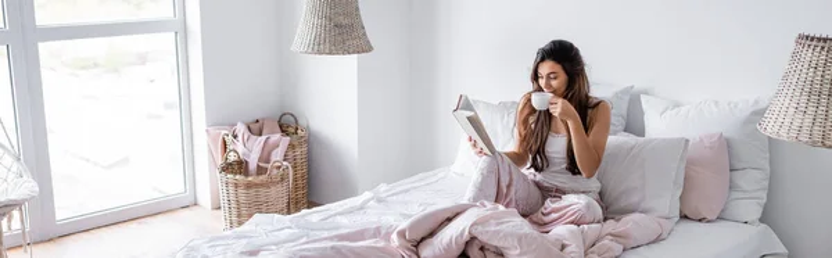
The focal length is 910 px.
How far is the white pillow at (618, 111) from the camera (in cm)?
337.5
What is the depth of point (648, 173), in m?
3.072
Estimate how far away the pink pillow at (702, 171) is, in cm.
307.0
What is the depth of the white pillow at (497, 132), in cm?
355.7
